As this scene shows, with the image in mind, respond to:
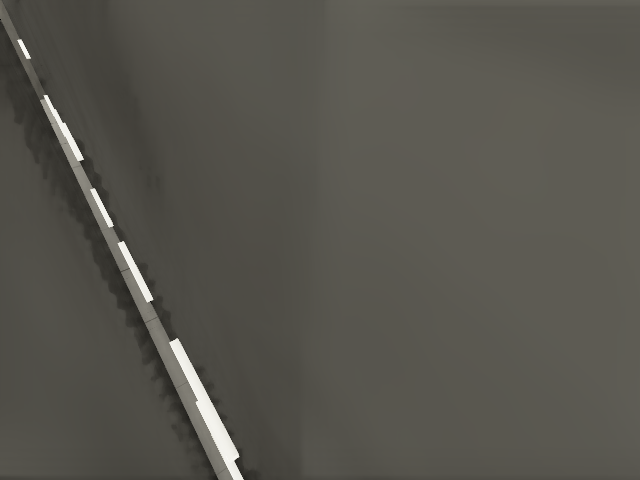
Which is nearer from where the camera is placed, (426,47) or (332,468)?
(426,47)

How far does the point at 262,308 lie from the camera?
0.229 m

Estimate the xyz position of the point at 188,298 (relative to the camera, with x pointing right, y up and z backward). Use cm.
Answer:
(-19.3, -8.6, -53.7)

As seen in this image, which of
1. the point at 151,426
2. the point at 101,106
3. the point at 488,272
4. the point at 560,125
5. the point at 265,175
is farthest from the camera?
the point at 101,106

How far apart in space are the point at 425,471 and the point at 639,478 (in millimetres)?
82

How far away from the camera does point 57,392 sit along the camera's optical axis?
72 millimetres

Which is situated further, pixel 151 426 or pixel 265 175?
pixel 151 426

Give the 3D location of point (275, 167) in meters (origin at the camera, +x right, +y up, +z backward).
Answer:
(-0.017, 0.027, -0.137)

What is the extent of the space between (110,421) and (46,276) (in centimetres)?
4.8

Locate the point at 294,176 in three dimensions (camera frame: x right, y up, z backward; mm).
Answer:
(-9, 22, -128)

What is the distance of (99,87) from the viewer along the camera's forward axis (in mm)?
434

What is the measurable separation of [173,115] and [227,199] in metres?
0.069

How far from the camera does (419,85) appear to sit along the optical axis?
72 millimetres

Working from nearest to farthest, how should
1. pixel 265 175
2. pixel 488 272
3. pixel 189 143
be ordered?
pixel 488 272 → pixel 265 175 → pixel 189 143

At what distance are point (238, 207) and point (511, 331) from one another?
14.5 centimetres

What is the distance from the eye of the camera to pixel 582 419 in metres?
0.071

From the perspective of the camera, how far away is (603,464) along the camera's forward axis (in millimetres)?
71

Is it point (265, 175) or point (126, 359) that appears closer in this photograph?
point (265, 175)

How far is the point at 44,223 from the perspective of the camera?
6.28 inches

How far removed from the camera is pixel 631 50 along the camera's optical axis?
1.77 inches

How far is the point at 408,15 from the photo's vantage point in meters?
0.068

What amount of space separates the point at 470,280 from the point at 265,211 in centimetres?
10.2
